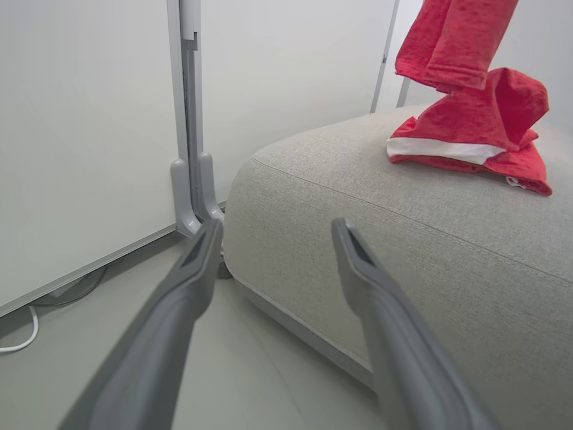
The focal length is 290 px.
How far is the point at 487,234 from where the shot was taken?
28.7cm

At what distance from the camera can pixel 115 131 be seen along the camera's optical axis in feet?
1.69

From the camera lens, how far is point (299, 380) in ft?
1.61

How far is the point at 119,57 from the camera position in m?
0.47

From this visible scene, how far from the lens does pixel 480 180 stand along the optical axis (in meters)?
0.35

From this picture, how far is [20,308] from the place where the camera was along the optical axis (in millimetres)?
549

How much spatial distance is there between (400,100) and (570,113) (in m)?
0.63

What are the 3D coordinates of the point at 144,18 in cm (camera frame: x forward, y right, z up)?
(47.9, -24.5, 33.9)

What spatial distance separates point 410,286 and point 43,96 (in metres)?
0.56

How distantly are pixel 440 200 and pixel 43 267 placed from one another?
63.7cm

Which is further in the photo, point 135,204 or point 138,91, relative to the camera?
point 135,204

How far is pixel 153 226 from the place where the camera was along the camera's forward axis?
2.185ft

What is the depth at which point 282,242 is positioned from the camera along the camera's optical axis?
41.3 centimetres

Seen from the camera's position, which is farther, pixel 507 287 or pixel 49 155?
pixel 49 155

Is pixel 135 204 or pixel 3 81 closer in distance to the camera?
pixel 3 81

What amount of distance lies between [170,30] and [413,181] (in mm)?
513

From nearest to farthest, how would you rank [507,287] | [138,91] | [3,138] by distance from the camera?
[507,287] → [3,138] → [138,91]

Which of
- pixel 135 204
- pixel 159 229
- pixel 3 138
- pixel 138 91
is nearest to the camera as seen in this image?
pixel 3 138

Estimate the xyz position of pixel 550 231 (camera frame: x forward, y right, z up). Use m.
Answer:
(0.280, 0.264, -0.017)

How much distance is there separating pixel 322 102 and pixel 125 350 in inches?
42.95

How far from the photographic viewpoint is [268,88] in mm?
794

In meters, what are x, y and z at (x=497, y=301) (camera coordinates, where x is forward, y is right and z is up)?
(0.268, 0.198, -0.082)

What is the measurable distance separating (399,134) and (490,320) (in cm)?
23.7
